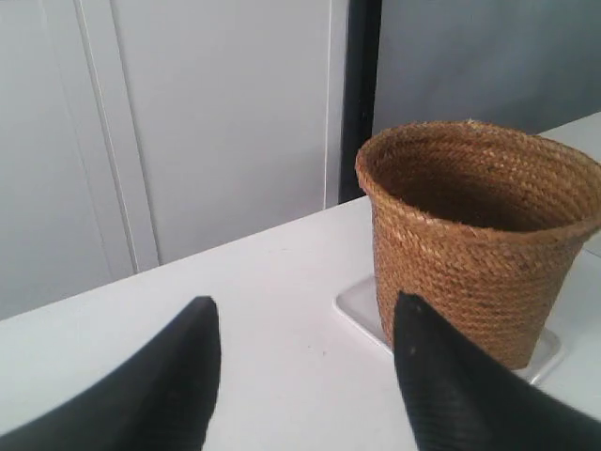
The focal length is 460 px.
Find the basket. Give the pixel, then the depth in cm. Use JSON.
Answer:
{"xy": [479, 244], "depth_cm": 41.1}

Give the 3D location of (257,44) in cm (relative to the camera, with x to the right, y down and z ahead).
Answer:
(-8.5, -33.2, 96.4)

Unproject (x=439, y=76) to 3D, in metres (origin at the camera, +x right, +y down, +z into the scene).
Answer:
(0.387, -0.351, 1.274)

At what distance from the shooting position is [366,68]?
43.19 inches

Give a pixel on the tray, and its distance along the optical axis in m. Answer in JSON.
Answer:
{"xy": [357, 304], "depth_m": 0.662}

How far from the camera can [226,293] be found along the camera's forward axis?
69.3 centimetres

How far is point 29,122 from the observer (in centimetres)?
80.7

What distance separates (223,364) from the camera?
1.874 ft

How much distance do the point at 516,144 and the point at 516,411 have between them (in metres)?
0.578

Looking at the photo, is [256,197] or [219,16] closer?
[219,16]

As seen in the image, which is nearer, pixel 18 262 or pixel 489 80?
pixel 18 262

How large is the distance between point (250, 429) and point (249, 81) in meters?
0.704

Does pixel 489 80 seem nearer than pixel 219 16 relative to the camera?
No

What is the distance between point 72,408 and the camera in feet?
0.234

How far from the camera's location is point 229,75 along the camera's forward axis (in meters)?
0.958

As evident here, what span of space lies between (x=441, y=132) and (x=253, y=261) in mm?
360

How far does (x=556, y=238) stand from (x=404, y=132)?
250 millimetres

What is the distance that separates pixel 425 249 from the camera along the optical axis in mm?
442

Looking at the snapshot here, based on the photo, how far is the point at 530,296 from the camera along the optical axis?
1.515ft
